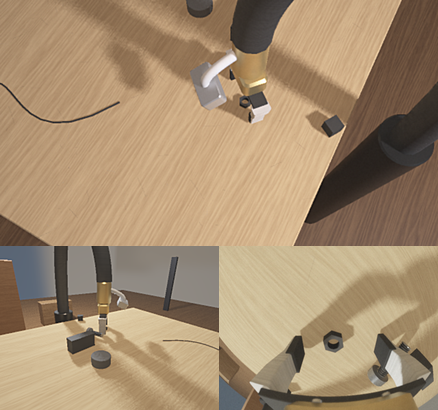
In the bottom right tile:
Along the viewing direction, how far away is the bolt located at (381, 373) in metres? 0.107
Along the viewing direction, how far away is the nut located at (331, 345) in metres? 0.108
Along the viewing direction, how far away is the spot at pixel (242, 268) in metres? 0.076
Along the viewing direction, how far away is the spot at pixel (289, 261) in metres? 0.077
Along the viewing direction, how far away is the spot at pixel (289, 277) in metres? 0.084
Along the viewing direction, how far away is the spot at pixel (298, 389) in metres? 0.161
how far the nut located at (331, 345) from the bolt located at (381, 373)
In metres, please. 0.072
